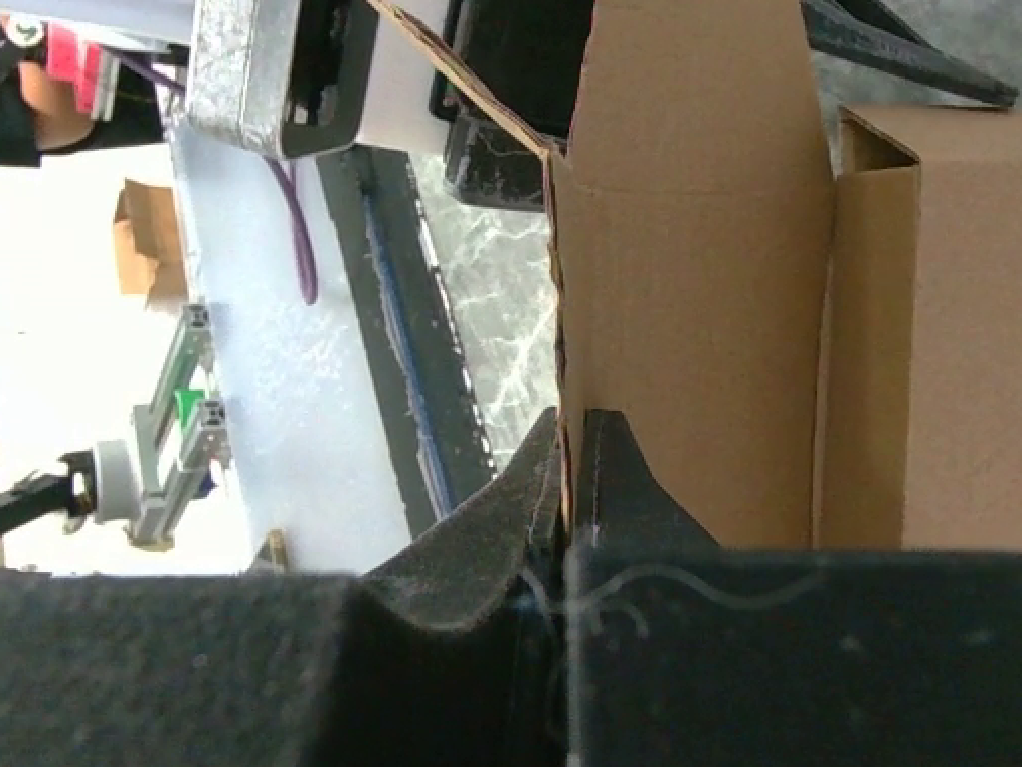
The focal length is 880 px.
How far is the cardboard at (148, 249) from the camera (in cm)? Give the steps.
Physical size ≈ 35.9 cm
Edges: (143, 186), (153, 301)
Size in the image = √((153 - 143)² + (301 - 186)²) = 115 px
Depth = focal length × physical size / size in the image = 880 × 35.9 / 115 = 274.7 cm
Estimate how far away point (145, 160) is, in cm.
281.4
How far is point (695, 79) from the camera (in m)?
0.154
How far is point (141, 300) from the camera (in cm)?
275.8
